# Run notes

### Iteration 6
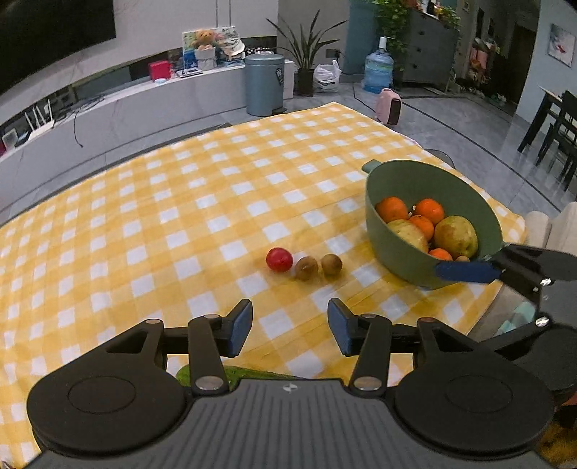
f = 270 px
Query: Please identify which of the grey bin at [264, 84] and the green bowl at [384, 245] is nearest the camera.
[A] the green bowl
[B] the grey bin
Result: [A]
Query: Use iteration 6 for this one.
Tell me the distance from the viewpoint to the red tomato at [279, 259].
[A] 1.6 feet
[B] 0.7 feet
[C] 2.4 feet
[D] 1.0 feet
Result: [D]
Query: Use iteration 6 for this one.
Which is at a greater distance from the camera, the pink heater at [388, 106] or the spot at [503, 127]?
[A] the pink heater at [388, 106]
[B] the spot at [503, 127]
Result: [B]

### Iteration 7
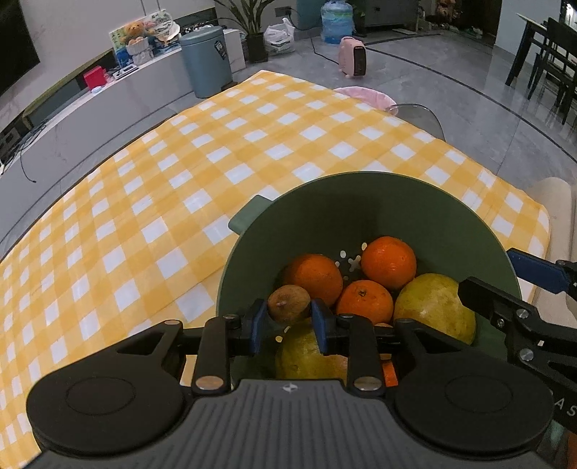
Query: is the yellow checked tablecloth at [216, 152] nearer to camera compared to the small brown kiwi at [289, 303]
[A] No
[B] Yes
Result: [A]
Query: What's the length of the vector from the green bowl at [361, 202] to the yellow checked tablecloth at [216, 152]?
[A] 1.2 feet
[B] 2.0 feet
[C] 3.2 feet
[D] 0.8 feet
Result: [D]
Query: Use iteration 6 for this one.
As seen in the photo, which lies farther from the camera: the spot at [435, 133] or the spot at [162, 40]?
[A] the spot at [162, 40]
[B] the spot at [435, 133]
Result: [B]
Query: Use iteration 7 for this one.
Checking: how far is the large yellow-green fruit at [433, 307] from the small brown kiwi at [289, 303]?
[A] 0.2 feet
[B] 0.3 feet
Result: [B]
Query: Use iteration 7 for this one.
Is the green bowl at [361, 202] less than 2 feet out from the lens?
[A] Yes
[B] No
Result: [A]
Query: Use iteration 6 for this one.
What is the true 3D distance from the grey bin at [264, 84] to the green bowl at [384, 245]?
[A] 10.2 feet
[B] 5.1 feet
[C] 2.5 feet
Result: [B]
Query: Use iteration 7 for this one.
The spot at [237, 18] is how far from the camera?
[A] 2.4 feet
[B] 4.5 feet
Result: [B]
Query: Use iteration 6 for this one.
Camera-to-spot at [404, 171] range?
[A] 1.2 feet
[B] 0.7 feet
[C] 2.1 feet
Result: [A]
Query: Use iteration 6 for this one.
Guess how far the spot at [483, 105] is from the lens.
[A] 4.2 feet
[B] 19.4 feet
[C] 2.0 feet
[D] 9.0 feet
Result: [D]
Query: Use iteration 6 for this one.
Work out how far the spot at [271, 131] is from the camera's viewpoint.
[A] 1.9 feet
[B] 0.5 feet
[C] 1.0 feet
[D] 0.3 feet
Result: [A]
